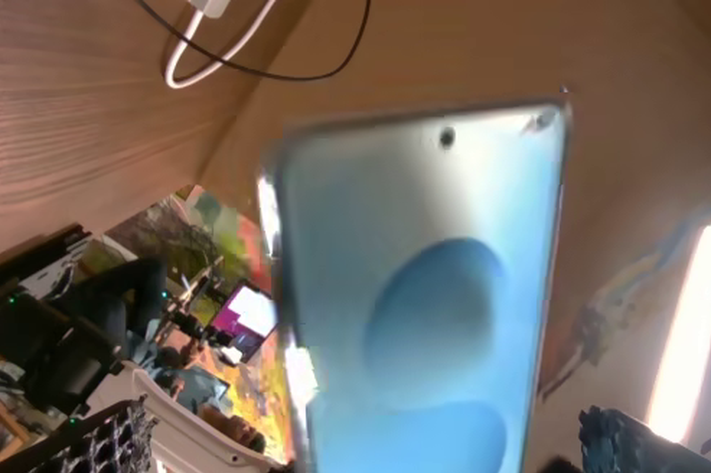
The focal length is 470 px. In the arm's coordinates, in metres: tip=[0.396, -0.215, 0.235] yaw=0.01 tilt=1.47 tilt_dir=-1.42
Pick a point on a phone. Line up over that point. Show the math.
Phone: at (411, 199)
Going straight down, the gripper lands at: (343, 408)
Gap right in the picture: about 0.041 m
Gap up in the picture: about -0.007 m (as if seen from straight overhead; perspective puts the point's pixel above the landing spot)
Picture right, in the arm's axes = (cos(yaw), sin(yaw)) = (cos(0.01), sin(0.01)) = (1.000, 0.010)
Picture up, in the arm's axes = (-sin(yaw), cos(yaw)) = (-0.010, 1.000)
Move = gap right * picture right + gap up * picture up = 0.041 * (1.000, 0.010) + (-0.007) * (-0.010, 1.000) = (0.041, -0.007) m
Target = tip + move = (0.396, -0.215) + (0.041, -0.007) = (0.437, -0.222) m
Distance to move = sqrt(0.041^2 + (-0.007)^2) = 0.042 m
Lined up to begin with (within 0.02 m)? 0.042 >= 0.02, so no
